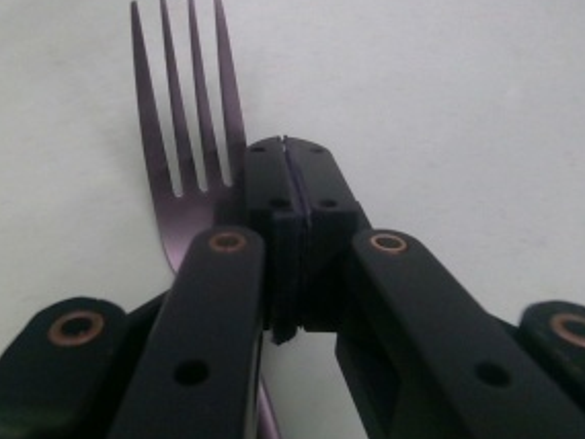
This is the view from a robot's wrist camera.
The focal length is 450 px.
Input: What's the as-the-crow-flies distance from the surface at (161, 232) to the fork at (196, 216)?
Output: 0.010m
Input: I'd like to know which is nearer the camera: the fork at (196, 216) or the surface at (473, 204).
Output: the fork at (196, 216)
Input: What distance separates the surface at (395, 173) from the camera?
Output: 0.118m
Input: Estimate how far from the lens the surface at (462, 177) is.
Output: 0.124m
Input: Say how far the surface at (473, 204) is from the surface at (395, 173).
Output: 0.024m
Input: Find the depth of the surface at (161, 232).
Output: 0.097m
